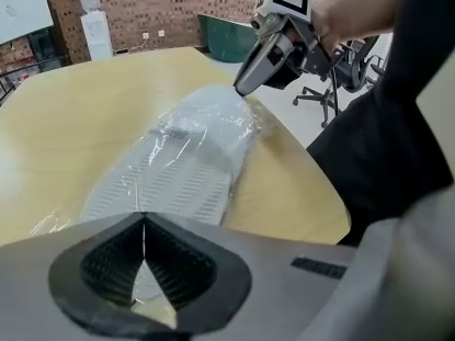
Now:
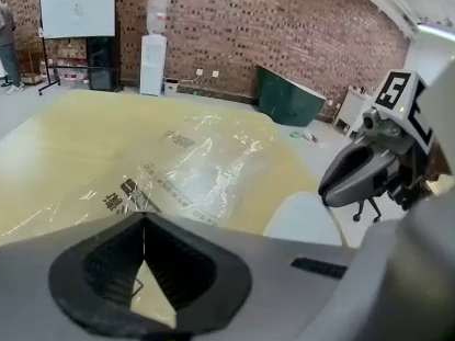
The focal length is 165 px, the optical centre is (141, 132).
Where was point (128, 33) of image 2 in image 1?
[67, 18]
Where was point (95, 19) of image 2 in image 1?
[30, 14]
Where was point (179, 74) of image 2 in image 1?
[127, 43]
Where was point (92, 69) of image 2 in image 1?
[42, 64]
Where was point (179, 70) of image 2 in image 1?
[126, 39]
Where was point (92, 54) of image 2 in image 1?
[37, 49]
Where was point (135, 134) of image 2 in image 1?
[83, 86]
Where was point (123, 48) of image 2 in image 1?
[66, 34]
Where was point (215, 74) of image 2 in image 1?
[161, 33]
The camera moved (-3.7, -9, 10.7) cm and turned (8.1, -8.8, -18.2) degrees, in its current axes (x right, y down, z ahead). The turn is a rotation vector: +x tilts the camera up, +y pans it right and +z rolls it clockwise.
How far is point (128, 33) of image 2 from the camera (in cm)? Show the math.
Match in image 1: (67, 18)
Lens distortion: too large to triangulate
Depth ≈ 227.7 cm
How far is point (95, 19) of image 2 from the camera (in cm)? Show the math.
Match in image 1: (30, 14)
Lens distortion: too large to triangulate
Depth ≈ 183.4 cm
